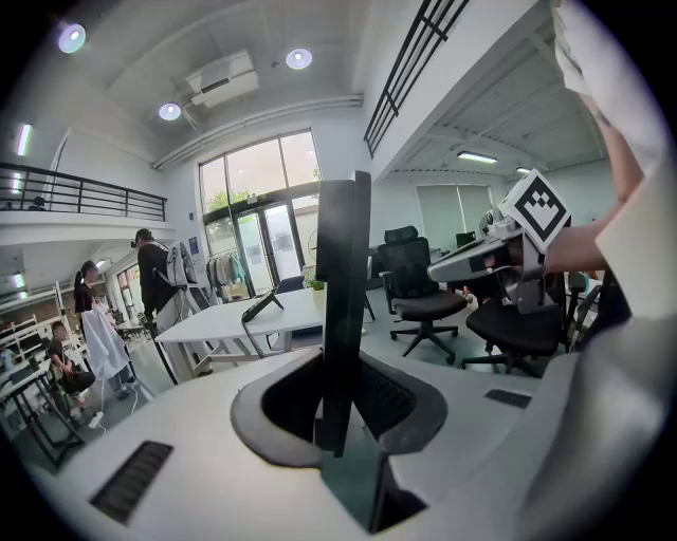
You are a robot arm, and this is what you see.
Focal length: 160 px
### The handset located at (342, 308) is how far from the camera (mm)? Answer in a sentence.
The handset located at (342, 308) is at a depth of 84 millimeters.

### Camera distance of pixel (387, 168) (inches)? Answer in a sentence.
Pixel (387, 168) sits 111 inches from the camera.

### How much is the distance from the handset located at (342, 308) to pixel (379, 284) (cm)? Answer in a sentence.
The segment joining the handset located at (342, 308) and pixel (379, 284) has a length of 332 centimeters.

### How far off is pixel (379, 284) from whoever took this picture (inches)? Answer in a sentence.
From the lens, pixel (379, 284) is about 128 inches away.

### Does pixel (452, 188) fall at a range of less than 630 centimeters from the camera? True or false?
True

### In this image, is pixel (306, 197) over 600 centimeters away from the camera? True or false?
False

